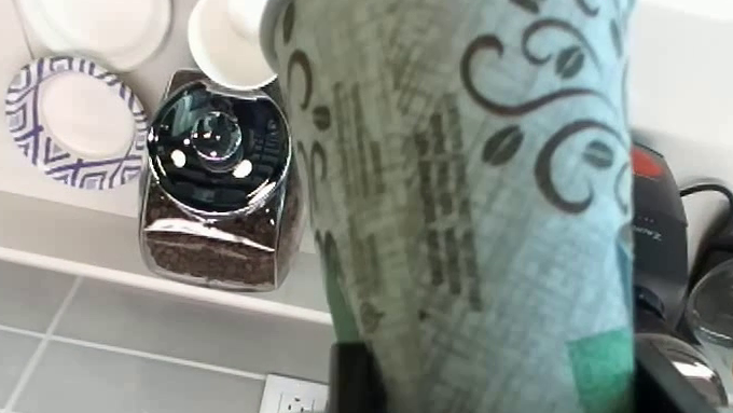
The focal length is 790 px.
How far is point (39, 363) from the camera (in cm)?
75.8
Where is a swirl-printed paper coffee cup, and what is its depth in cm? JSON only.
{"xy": [446, 19], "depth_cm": 13.8}
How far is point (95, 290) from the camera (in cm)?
84.2
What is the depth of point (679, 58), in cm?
78.2
